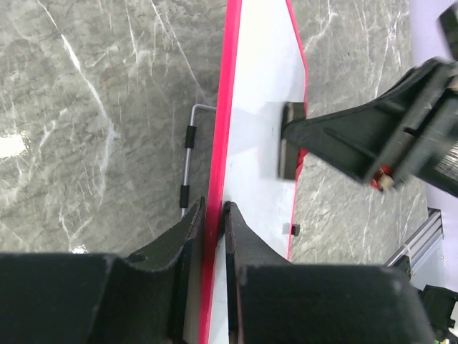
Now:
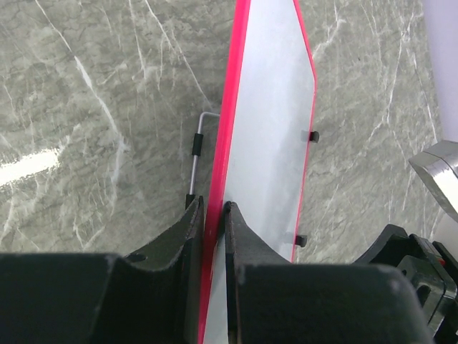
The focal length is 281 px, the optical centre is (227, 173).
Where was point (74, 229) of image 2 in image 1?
[59, 220]
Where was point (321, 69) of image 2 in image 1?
[313, 62]
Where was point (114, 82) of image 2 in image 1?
[104, 64]
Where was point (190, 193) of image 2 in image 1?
[184, 185]
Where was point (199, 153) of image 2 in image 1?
[192, 146]
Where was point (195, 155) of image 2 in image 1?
[188, 148]
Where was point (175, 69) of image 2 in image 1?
[168, 54]
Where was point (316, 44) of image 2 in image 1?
[309, 37]
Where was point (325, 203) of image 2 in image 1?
[312, 195]
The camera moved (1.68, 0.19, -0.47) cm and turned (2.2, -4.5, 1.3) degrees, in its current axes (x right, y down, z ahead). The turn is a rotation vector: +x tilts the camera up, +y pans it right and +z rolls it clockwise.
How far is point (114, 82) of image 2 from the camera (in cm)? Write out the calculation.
Same point in image 1: (104, 64)
Lens distortion: small
Without the rotation = (104, 64) rotated by (-2.2, 4.5, -1.3) degrees = (129, 82)
Shift in x = 129 − 114 = 15 px
Pixels from centre = 129 − 227 = -98 px
Depth = (focal length × move right − pixels from centre × move ahead) ÷ shift = (281 × 1.68 − (-98) × (-0.47)) ÷ 15 = (472.08 − 46.06) ÷ 15 = 426.02 ÷ 15 = 28.4 cm
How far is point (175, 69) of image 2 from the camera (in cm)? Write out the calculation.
Same point in image 1: (168, 54)
Lens distortion: small
Without the rotation = (168, 54) rotated by (-2.2, 4.5, -1.3) degrees = (189, 69)
Shift in x = 189 − 175 = 14 px
Pixels from centre = 189 − 227 = -38 px
Depth = (focal length × move right − pixels from centre × move ahead) ÷ shift = (281 × 1.68 − (-38) × (-0.47)) ÷ 14 = (472.08 − 17.86) ÷ 14 = 454.22 ÷ 14 = 32.4 cm
